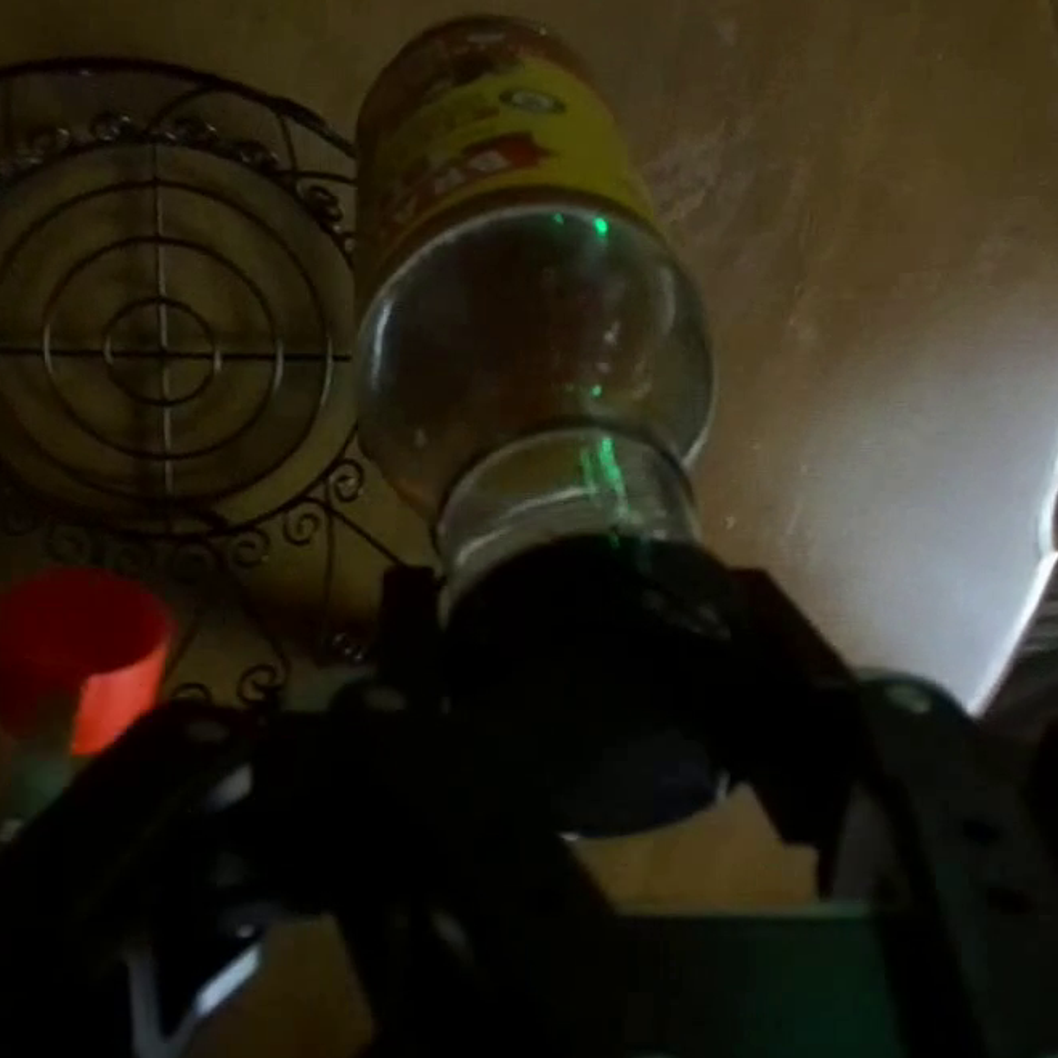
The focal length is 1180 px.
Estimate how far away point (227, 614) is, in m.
0.641
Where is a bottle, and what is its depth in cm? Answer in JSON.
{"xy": [540, 323], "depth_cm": 18.0}
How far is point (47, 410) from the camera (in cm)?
58.6
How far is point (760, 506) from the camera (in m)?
0.639
